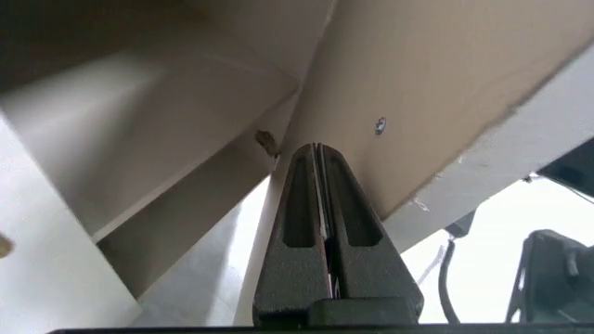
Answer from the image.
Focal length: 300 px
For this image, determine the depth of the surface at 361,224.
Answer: 3.2 in
